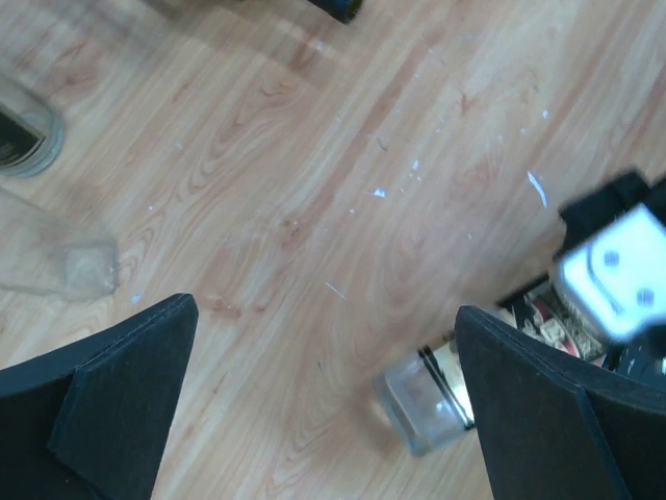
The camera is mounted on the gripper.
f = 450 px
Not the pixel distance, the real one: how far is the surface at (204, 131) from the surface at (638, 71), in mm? roughly 401 mm
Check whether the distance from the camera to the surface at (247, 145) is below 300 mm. no
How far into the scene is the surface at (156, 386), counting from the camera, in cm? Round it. roughly 12 cm
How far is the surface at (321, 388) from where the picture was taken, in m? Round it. roughly 0.36 m
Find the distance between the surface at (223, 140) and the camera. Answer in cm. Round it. roughly 42 cm
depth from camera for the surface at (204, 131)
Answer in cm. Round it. roughly 42 cm
